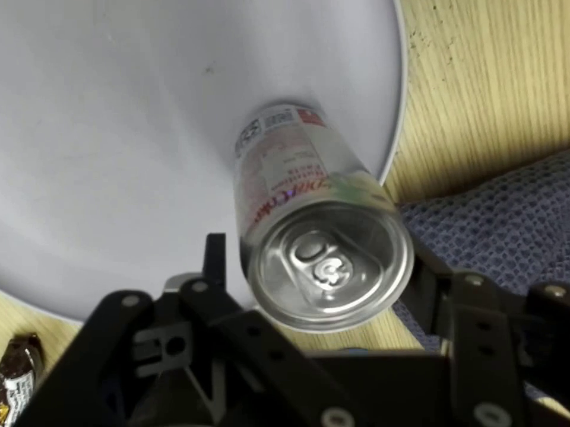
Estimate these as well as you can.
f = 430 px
will need to grip the silver Diet Coke can, how wide is it
Answer: 0.053 m
The silver Diet Coke can or the grey round plate, which one's closer?
Answer: The silver Diet Coke can
I'm wondering how far the silver Diet Coke can seen at (285,160) is from the grey round plate seen at (71,149).
Answer: 0.127 m
